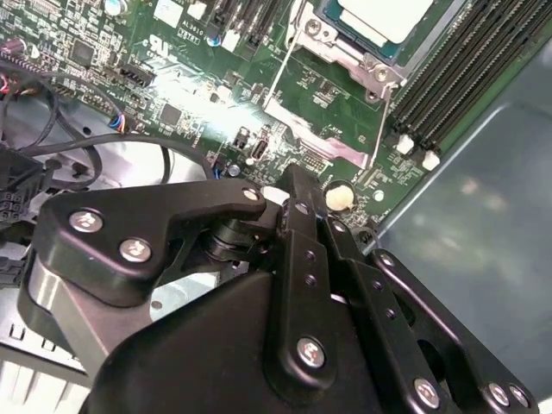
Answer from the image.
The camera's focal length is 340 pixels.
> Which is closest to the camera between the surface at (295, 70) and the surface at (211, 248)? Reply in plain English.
Between the surface at (211, 248) and the surface at (295, 70), the nearer to the camera turns out to be the surface at (211, 248).
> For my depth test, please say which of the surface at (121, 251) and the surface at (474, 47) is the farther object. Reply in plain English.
Between the surface at (474, 47) and the surface at (121, 251), the one that lies farther from the camera is the surface at (474, 47).
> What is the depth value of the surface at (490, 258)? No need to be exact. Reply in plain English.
Along the camera's viewing axis, the surface at (490, 258) is 214 millimeters out.
